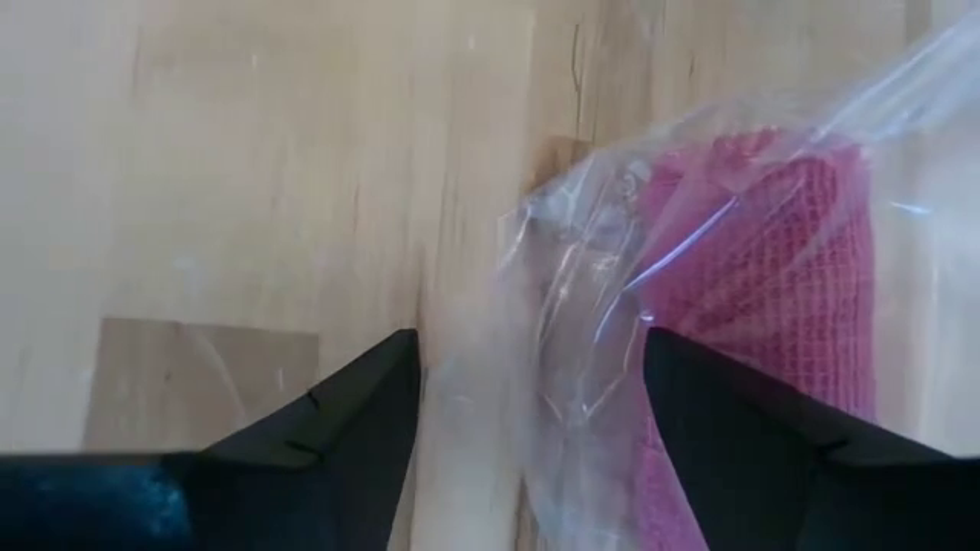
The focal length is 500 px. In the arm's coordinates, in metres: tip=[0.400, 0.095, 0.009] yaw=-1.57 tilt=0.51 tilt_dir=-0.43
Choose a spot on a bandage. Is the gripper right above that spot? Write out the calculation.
Bandage: at (766, 262)
Where the gripper would land: (521, 355)
Offset right in the picture ≈ 0.049 m
Offset up in the picture ≈ 0.021 m
Picture right, in the arm's axes = (cos(yaw), sin(yaw)) = (cos(-1.57), sin(-1.57)) = (0.001, -1.000)
Picture up, in the arm's axes = (-sin(yaw), cos(yaw)) = (1.000, 0.001)
Move = offset right × picture right + offset up × picture up = 0.049 × (0.001, -1.000) + 0.021 × (1.000, 0.001) = (0.021, -0.049) m
Target = tip + move = (0.400, 0.095) + (0.021, -0.049) = (0.421, 0.046) m
Distance to move = √(0.021² + (-0.049)²) = 0.053 m
Lined up (within 0.02 m)? 0.053 ≥ 0.02, so no
